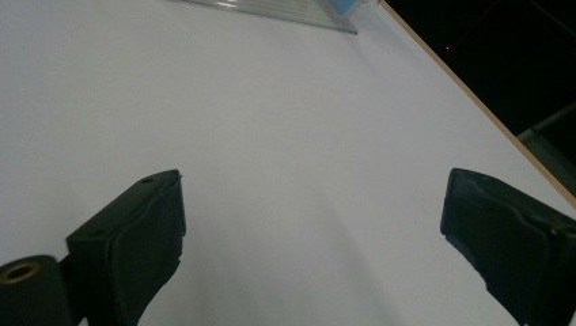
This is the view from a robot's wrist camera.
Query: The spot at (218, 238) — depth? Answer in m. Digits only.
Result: 0.146
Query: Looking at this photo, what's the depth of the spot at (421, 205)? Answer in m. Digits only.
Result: 0.228
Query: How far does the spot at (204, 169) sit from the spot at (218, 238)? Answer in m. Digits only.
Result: 0.041
